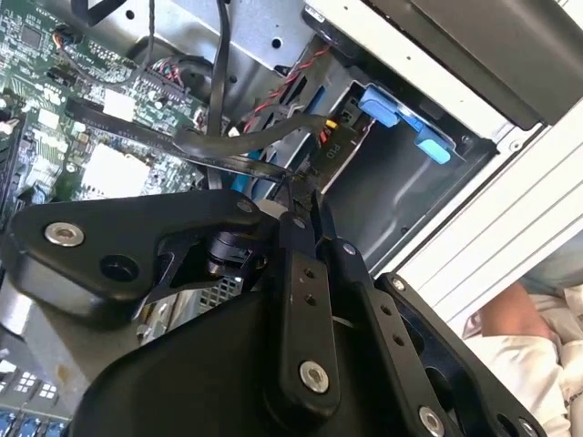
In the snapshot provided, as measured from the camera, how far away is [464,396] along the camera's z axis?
87 millimetres

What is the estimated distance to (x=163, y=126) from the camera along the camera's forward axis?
0.284 m

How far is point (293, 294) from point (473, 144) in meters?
0.120

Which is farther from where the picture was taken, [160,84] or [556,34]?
[160,84]

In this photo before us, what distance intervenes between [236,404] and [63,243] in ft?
0.141

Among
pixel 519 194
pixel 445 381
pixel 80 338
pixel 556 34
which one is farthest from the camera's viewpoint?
pixel 519 194

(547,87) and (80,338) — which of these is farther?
(547,87)

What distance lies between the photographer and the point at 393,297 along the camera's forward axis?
110 millimetres

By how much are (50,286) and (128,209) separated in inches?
1.00

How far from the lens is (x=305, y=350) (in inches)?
2.69

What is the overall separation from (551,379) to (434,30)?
0.642 m

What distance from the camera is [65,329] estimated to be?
2.45 inches

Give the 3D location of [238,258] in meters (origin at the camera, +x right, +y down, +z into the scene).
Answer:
(-0.016, 0.012, 0.107)

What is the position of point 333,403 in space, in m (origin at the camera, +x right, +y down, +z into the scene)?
(0.007, 0.032, 0.061)

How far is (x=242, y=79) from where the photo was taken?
0.916 feet

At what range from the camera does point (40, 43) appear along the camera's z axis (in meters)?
0.247

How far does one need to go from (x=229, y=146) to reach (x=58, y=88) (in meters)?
0.216

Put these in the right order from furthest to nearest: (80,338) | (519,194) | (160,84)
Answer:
(519,194) → (160,84) → (80,338)

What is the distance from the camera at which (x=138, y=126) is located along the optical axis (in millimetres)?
143

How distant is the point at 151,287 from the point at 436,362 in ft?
0.254

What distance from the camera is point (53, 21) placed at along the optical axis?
24.1 cm

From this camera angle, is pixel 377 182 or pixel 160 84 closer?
pixel 377 182

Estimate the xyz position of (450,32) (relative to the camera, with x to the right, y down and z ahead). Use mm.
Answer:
(54, -63, 120)
